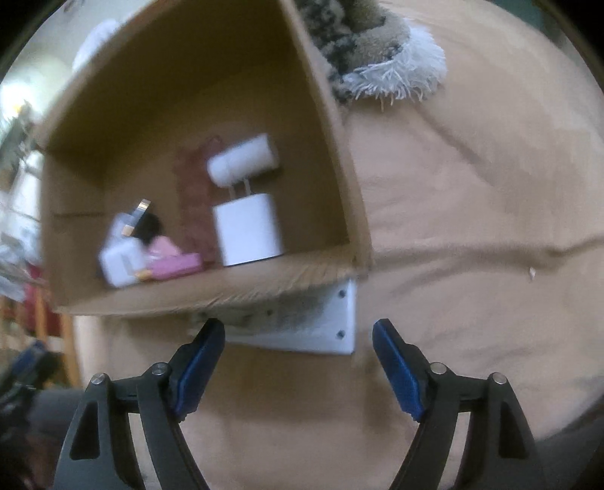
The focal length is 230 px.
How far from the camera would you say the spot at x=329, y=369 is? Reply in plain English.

The distance between the lens and the spot at x=329, y=369 is 5.2 inches.

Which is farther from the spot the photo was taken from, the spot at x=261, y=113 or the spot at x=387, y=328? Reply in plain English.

Seen from the camera, of the spot at x=261, y=113 and the spot at x=387, y=328 the further one is the spot at x=261, y=113.

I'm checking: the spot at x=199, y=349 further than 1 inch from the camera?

Yep

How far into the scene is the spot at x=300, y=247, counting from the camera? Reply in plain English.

The spot at x=300, y=247 lies at roughly 6.0 inches from the camera.

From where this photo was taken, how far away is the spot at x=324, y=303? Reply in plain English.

The spot at x=324, y=303 sits 5.2 inches from the camera.

